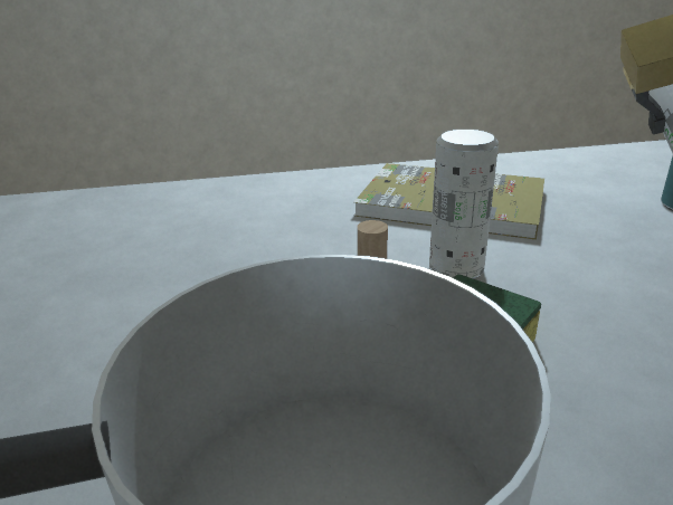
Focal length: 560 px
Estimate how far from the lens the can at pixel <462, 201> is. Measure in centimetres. 48.9
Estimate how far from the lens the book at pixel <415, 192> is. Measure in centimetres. 68.0
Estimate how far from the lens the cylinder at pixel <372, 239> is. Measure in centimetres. 52.5
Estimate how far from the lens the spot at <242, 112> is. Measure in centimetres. 274.7
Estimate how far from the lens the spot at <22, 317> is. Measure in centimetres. 49.8
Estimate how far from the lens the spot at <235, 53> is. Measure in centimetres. 261.3
